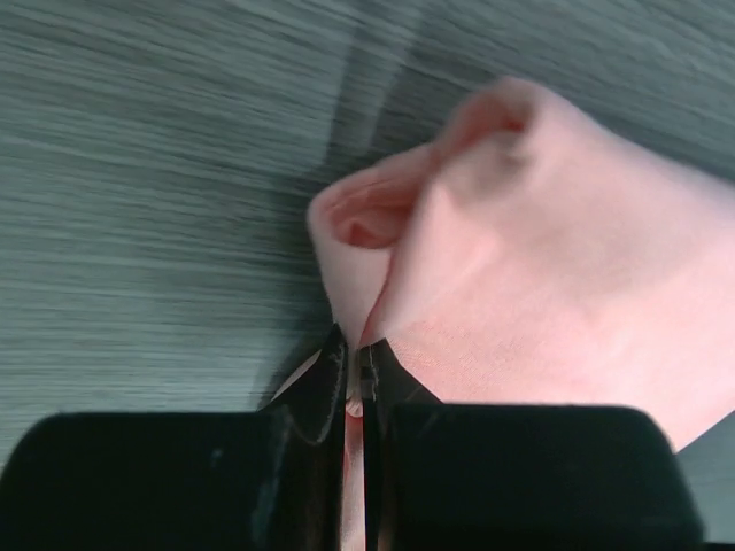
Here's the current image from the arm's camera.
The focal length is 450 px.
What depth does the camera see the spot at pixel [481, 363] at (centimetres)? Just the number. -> 17.1
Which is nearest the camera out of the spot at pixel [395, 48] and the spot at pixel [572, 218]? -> spot at pixel [395, 48]
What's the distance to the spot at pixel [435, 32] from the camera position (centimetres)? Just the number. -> 11.6
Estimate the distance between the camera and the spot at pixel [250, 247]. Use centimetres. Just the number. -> 13.0
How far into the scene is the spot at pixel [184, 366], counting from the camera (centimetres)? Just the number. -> 14.2
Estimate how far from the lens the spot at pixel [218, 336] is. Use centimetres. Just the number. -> 14.1
